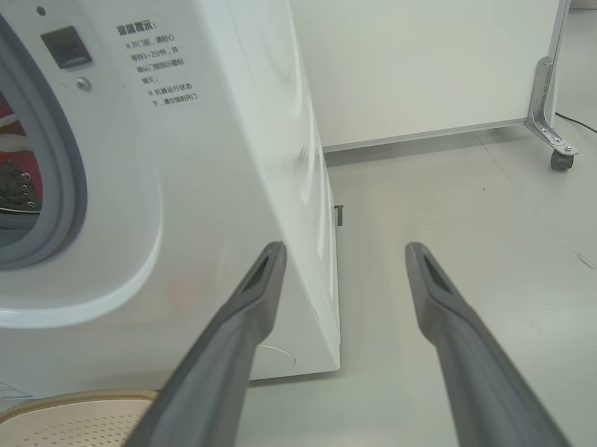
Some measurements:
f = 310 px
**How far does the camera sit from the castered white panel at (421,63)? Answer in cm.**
72.0

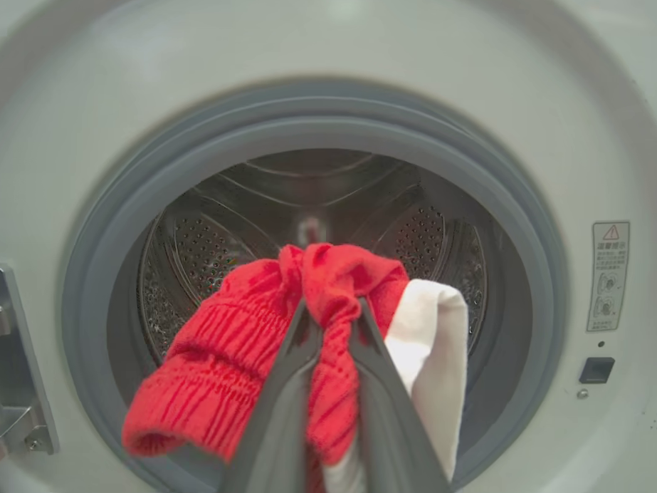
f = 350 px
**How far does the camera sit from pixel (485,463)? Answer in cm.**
23.4

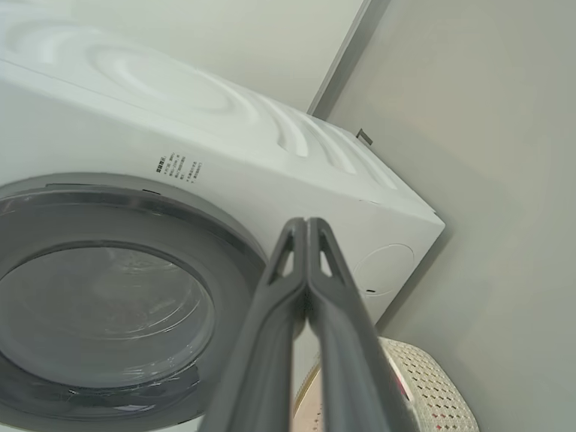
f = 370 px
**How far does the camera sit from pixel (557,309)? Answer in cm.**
42.1

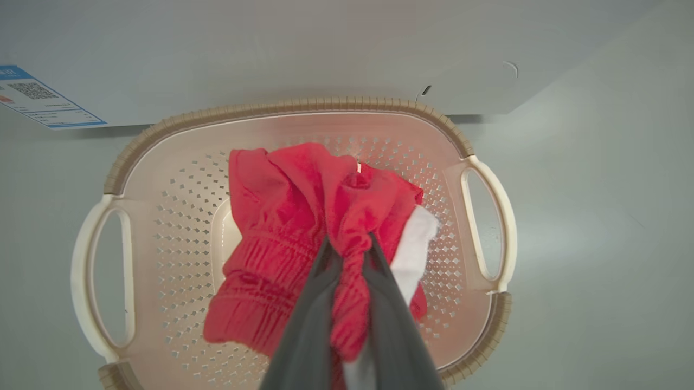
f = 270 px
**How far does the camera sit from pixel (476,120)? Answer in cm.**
40.5

